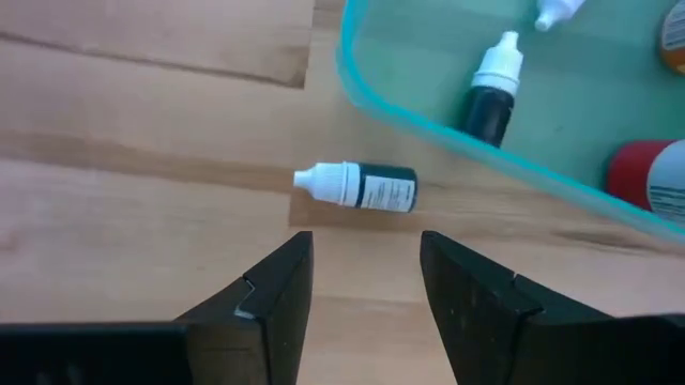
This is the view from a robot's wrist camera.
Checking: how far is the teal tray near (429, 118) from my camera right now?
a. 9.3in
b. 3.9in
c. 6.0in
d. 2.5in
c
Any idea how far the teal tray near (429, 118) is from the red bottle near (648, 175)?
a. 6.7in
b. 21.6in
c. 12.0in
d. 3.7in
d
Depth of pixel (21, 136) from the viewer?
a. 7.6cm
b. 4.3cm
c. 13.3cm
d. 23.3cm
c
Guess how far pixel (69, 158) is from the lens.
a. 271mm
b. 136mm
b
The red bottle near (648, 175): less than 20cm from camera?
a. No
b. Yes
b
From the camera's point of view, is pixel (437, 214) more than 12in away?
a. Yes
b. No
b
